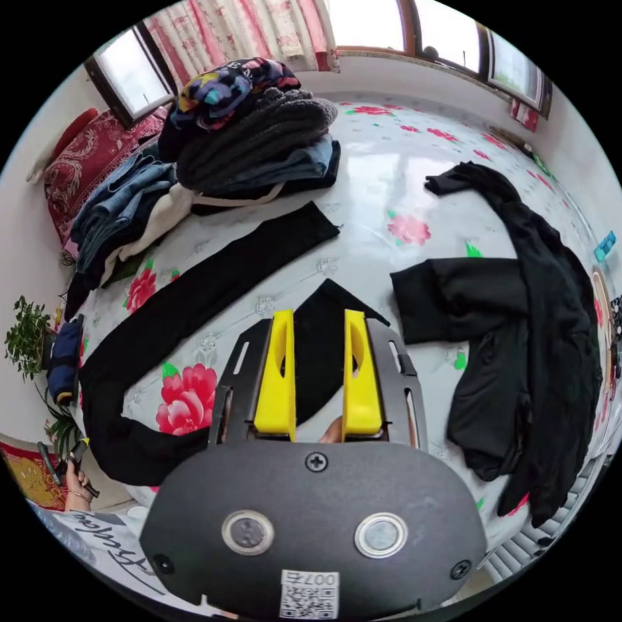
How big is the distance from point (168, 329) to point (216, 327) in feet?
0.38

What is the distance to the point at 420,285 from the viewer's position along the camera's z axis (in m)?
0.25

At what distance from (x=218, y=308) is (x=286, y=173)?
1.031 ft

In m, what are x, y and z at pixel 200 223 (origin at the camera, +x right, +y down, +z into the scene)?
(-0.296, -0.236, 0.424)

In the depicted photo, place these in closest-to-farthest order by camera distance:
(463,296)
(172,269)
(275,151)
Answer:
(463,296), (275,151), (172,269)

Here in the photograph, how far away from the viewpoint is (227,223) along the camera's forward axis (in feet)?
1.31

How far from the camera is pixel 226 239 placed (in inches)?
14.92

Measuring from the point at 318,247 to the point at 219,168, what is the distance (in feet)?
0.99

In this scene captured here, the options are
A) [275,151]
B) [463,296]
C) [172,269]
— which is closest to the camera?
[463,296]

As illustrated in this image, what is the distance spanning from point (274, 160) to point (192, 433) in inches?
20.98

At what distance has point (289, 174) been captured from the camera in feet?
1.12

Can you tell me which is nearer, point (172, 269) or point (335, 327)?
point (335, 327)

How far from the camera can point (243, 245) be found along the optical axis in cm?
35.1

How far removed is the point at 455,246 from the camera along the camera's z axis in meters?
0.29

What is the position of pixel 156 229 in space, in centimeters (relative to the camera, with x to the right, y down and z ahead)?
(-44.5, -23.8, 40.5)

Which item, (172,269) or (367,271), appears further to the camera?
(172,269)

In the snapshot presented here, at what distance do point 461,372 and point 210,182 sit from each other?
0.63 metres

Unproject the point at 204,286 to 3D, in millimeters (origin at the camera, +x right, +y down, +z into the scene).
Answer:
(-206, -47, 328)

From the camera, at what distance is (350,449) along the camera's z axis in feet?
0.15

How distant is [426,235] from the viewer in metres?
0.31

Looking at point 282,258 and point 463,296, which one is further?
point 282,258

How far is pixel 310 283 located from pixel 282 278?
0.167ft

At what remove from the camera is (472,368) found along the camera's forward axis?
21.3 cm
